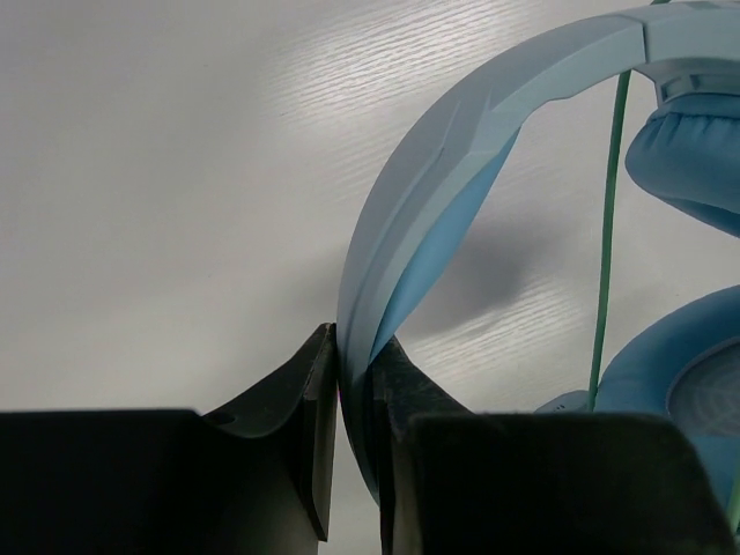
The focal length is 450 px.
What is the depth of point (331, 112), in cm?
26.9
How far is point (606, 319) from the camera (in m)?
0.312
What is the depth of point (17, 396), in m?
0.269
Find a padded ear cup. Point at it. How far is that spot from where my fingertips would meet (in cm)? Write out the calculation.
Where the fingertips would meet: pixel (355, 333), depth ≈ 14.9 cm
Padded ear cup: pixel (685, 153), depth ≈ 12.6 cm
Ahead = object depth - fingertip depth = 12.6 - 14.9 = -2.3 cm
Right of the fingertips ≈ 9.4 cm
Down from the fingertips ≈ -5.3 cm
Total distance = √(ahead² + right² + down²) = √((-2.3)² + 9.4² + (-5.3)²) = 11.0 cm
